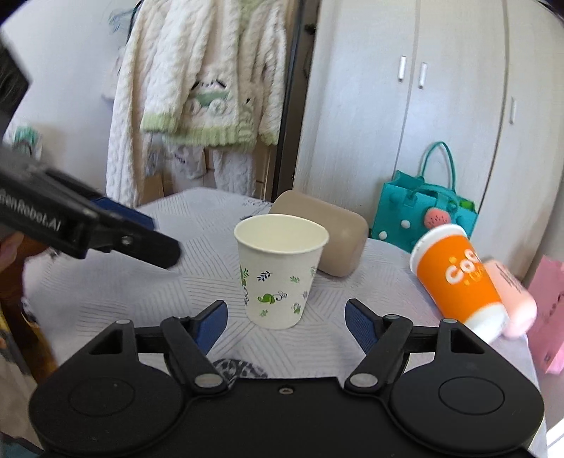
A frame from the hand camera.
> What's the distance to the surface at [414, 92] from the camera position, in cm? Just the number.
68.4
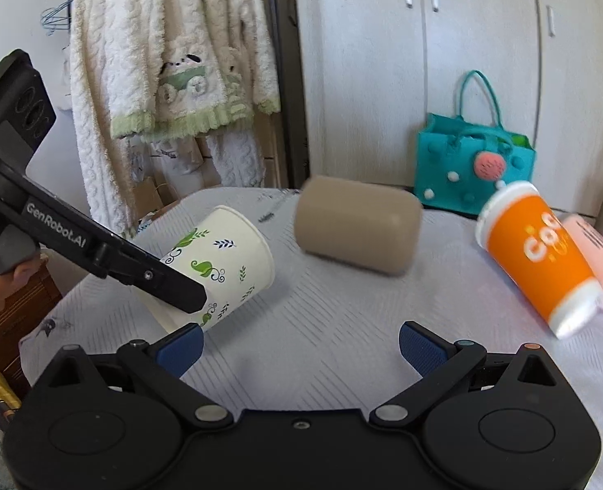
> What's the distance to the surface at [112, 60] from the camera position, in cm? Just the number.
46.7
